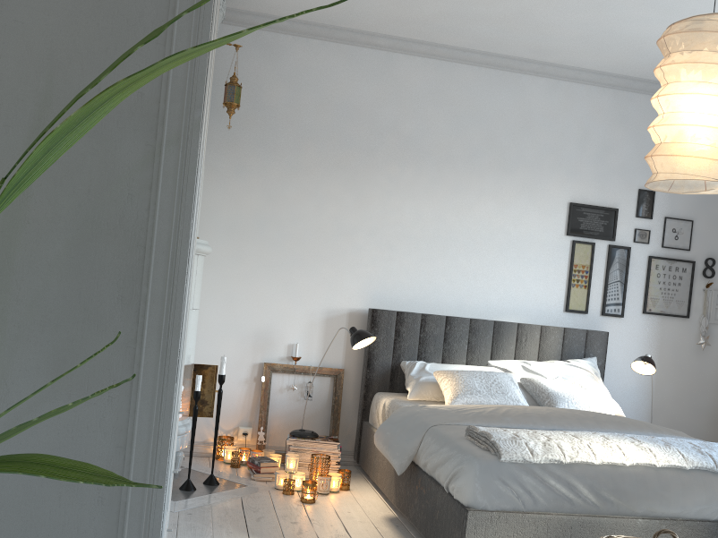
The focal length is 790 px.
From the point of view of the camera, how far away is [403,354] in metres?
5.14

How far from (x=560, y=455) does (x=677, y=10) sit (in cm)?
258

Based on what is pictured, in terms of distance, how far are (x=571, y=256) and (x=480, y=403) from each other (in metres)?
1.58

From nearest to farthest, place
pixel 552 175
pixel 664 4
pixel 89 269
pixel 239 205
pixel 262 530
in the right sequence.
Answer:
1. pixel 89 269
2. pixel 262 530
3. pixel 664 4
4. pixel 239 205
5. pixel 552 175

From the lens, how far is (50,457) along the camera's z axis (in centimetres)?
86

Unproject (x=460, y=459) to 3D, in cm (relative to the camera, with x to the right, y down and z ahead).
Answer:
(42, 79, 326)

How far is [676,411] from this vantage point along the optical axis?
571 cm

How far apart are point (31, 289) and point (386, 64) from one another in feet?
14.0

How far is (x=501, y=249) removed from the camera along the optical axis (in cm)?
546

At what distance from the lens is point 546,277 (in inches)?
217

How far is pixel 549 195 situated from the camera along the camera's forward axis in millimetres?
5533

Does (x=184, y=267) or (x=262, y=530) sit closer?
(x=184, y=267)

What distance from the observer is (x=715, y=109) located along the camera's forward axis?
2.52 metres

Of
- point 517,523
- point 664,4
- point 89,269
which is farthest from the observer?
point 664,4

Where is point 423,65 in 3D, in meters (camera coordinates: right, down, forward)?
(0.43, -1.35, 5.37)

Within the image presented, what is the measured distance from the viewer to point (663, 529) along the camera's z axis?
2.99m

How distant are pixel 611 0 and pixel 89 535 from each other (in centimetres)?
394

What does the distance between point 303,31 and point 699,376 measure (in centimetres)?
370

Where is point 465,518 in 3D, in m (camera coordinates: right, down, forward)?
(0.42, 0.99, 3.11)

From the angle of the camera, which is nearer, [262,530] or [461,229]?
[262,530]

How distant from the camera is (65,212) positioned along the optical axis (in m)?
1.35

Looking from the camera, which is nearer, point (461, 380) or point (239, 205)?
point (461, 380)

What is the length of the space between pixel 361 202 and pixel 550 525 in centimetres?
268
